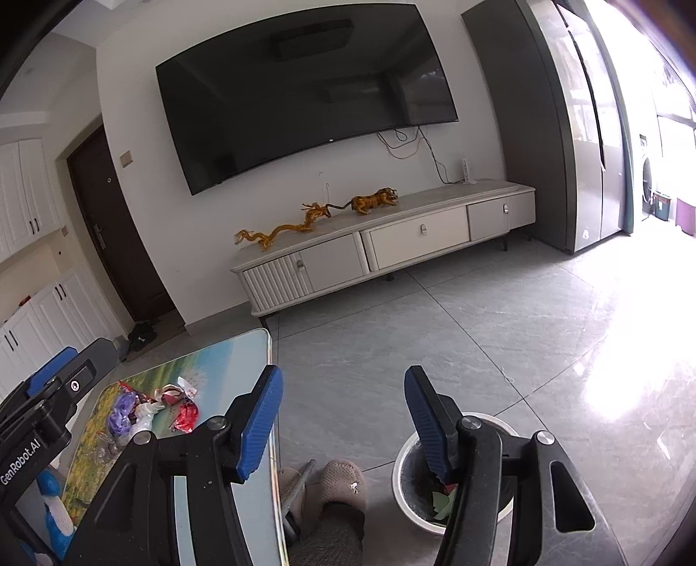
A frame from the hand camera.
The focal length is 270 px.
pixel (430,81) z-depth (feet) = 3.5
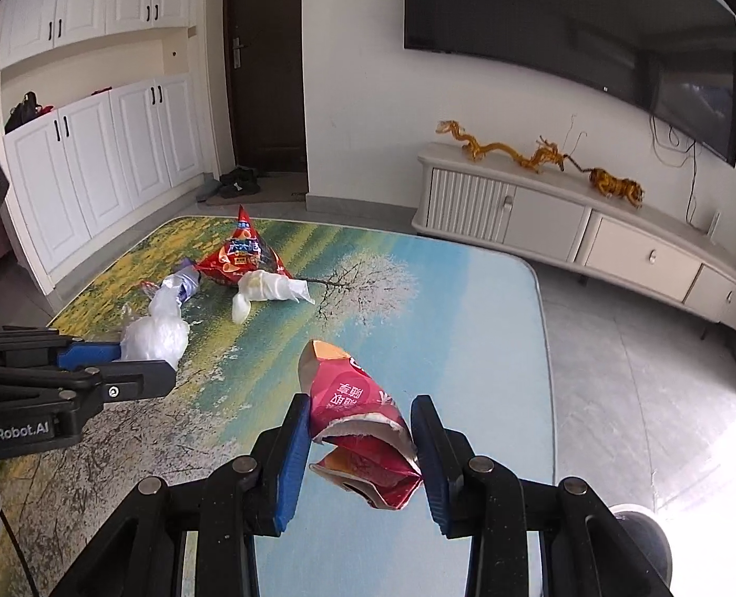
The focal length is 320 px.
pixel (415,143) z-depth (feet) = 4.1
